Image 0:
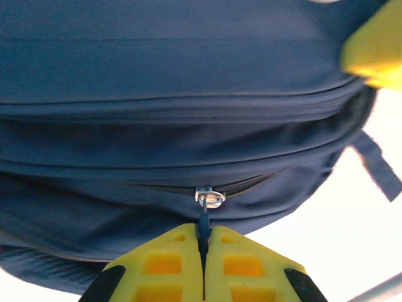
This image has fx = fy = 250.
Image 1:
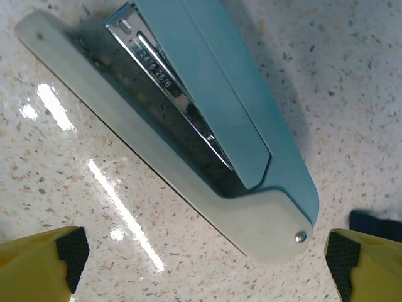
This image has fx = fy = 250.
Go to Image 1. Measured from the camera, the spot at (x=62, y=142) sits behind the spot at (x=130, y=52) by 1.2 inches.
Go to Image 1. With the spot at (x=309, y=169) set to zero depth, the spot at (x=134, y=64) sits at -1.3 inches.
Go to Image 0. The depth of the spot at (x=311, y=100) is 4.7 inches.
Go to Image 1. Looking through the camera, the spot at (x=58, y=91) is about 4.8 inches away.
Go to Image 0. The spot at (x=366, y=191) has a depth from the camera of 9.4 inches.
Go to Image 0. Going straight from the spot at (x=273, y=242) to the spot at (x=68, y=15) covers 8.8 inches.
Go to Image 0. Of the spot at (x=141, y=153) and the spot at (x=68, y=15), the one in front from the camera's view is the spot at (x=68, y=15).
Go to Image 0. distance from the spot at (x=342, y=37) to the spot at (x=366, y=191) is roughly 7.0 inches
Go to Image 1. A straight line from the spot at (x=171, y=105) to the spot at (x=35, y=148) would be 3.0 inches long.
